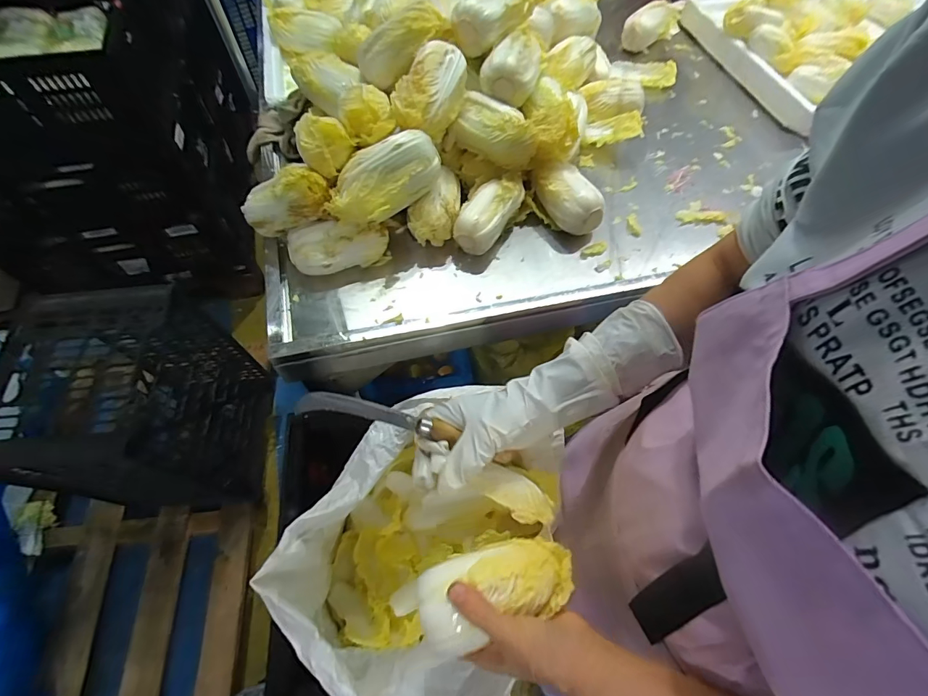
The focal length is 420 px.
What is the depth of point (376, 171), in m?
0.512
